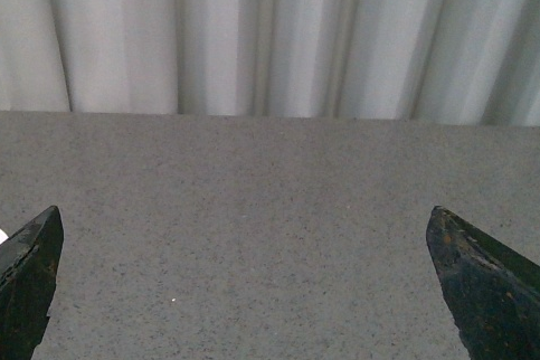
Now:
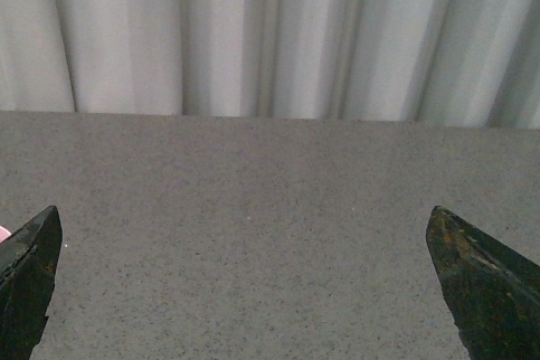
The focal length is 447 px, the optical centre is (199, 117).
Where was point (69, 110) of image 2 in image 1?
[65, 109]
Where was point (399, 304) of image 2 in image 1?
[394, 302]
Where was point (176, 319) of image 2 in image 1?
[170, 318]
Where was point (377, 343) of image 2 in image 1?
[371, 341]
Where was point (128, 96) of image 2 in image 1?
[123, 96]
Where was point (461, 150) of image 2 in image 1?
[456, 147]
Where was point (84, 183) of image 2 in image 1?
[79, 183]
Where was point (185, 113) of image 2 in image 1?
[180, 112]
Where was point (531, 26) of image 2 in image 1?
[525, 23]
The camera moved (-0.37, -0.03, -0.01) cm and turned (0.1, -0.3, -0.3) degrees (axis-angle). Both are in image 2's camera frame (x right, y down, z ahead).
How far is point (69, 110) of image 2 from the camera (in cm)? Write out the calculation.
Same point in image 1: (65, 109)
Lens distortion: small
Without the rotation = (65, 109) rotated by (-0.1, 0.3, 0.3) degrees = (68, 109)
Shift in x = 68 - 69 = -1 px, too small to triangulate
Depth by eye ≈ 73.3 cm
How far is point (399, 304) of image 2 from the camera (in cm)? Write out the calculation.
Same point in image 1: (394, 302)
Lens distortion: small
Without the rotation = (394, 302) rotated by (-0.1, 0.3, 0.3) degrees = (396, 304)
Shift in x = 396 - 399 = -3 px, too small to triangulate
Depth by eye ≈ 41.2 cm
